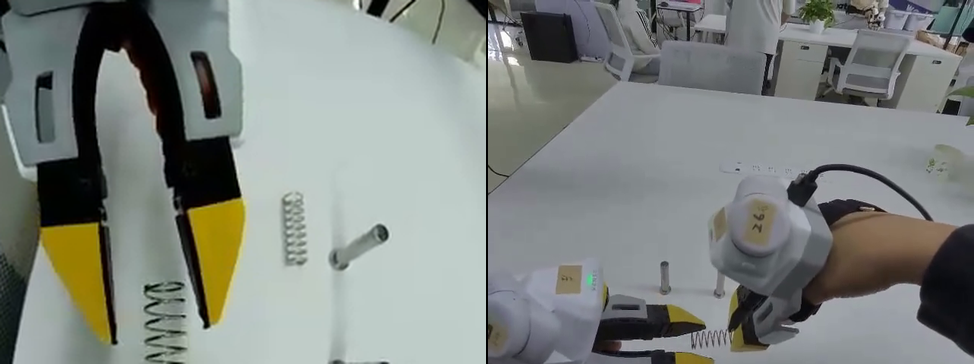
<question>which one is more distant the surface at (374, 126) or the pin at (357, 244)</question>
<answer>The surface at (374, 126).</answer>
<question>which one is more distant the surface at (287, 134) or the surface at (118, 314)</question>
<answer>The surface at (287, 134).</answer>
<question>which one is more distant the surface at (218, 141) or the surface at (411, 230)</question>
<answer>The surface at (411, 230).</answer>
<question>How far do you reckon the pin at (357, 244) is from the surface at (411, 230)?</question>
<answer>Roughly 10.0 cm.</answer>
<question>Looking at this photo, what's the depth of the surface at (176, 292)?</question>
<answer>About 21.1 cm from the camera.</answer>
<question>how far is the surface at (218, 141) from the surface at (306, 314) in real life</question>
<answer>Straight line: 15.6 cm.</answer>
